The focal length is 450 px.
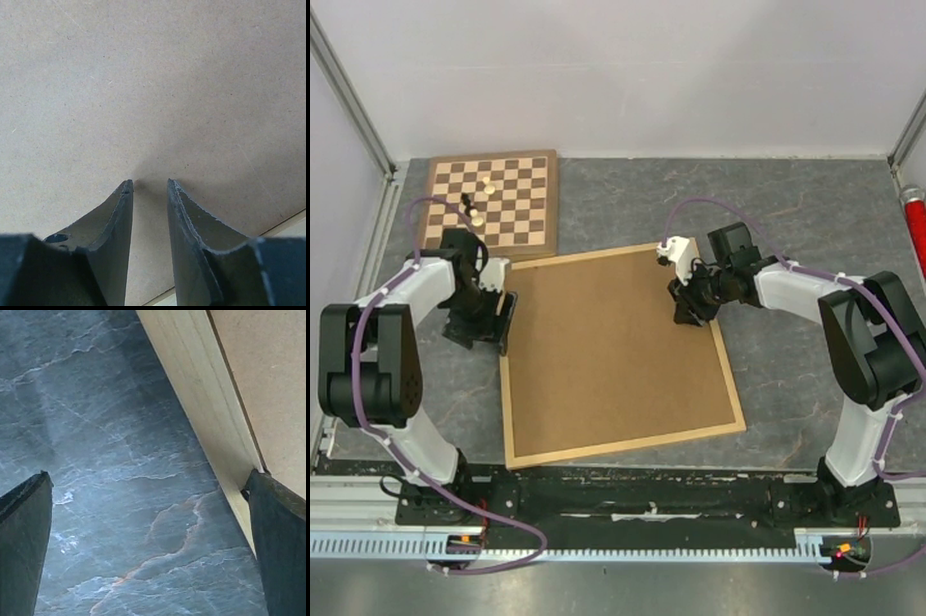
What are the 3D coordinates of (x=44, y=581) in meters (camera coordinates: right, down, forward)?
(-0.051, 0.055, 0.215)

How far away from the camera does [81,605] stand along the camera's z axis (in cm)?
23.5

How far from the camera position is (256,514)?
0.14 metres

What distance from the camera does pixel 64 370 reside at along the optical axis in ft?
0.43

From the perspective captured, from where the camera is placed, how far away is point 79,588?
8.76 inches

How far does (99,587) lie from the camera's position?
223 mm

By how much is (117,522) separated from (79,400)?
0.07 meters

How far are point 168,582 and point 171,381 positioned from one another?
0.439 ft

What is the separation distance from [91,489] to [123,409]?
0.04 m

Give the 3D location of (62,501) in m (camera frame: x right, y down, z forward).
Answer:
(-0.035, 0.014, 0.175)

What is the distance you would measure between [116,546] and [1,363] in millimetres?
101

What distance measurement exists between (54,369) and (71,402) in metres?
0.01

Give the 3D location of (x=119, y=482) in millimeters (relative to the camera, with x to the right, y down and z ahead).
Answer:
(-12, 7, 170)

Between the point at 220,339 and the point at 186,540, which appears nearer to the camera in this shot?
the point at 220,339

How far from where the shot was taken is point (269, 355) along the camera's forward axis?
125 millimetres

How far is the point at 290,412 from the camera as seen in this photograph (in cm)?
14.2

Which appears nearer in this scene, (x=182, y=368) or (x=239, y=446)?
(x=182, y=368)

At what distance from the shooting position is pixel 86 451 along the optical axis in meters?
0.16

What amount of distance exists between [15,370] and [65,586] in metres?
0.12

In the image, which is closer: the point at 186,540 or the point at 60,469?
the point at 60,469

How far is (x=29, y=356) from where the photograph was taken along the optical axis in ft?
0.42

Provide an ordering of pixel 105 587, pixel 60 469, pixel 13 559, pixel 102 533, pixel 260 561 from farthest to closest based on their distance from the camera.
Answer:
pixel 105 587 → pixel 102 533 → pixel 60 469 → pixel 260 561 → pixel 13 559

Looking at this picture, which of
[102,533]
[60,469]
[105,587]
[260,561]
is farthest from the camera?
[105,587]
